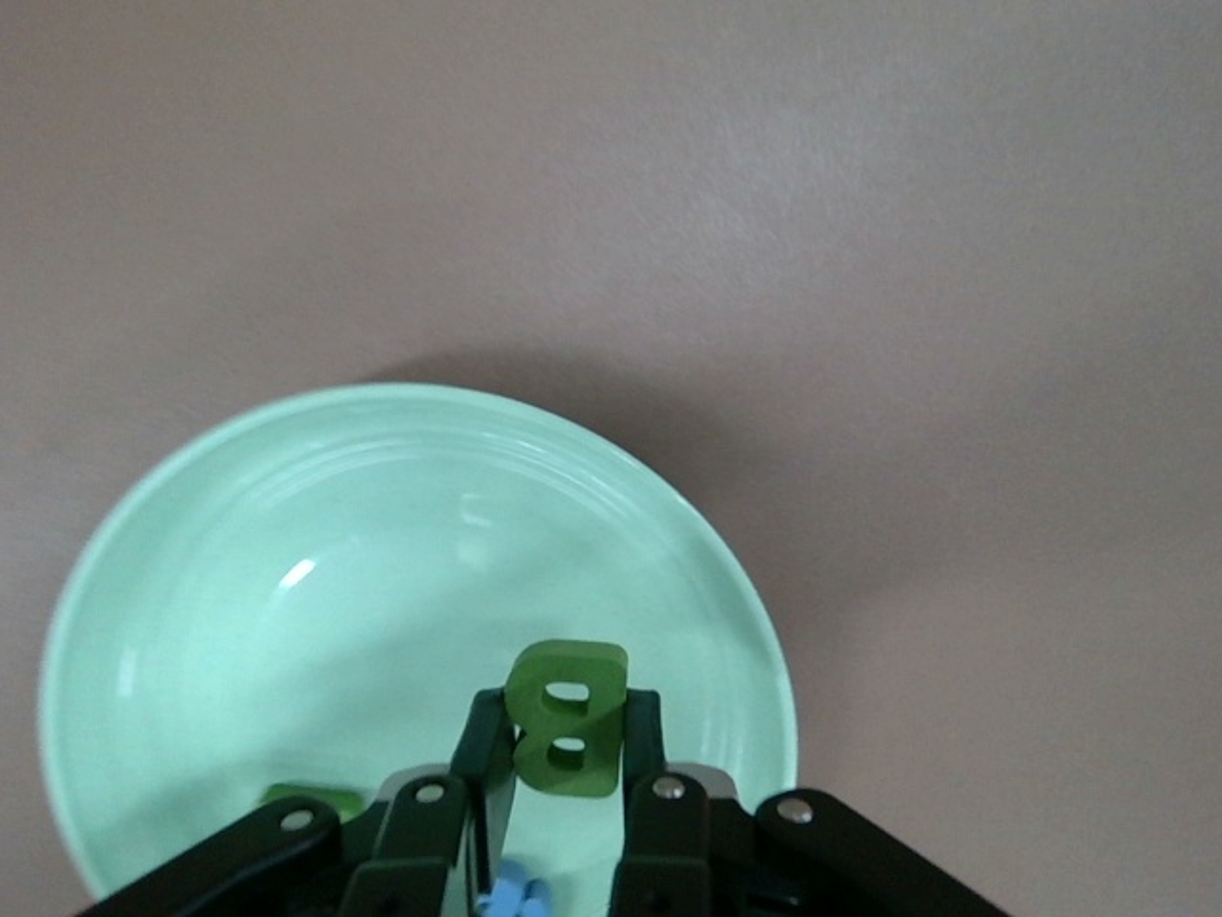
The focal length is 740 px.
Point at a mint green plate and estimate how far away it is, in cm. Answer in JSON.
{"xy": [287, 572], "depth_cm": 20.6}
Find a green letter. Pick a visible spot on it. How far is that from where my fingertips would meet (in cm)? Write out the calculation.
Where the fingertips would meet: pixel (566, 730), depth: about 16.4 cm
Green letter: pixel (564, 715), depth: about 14.7 cm
Forward = object depth - fingertip depth = 14.7 - 16.4 = -1.7 cm
Right of the fingertips: about 0.1 cm
Down from the fingertips: about -0.9 cm
Straight-line distance = sqrt(forward^2 + right^2 + down^2) = sqrt((-1.7)^2 + 0.1^2 + (-0.9)^2) = 1.9 cm
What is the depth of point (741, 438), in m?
0.20
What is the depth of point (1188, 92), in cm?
18.4
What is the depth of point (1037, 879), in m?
0.22
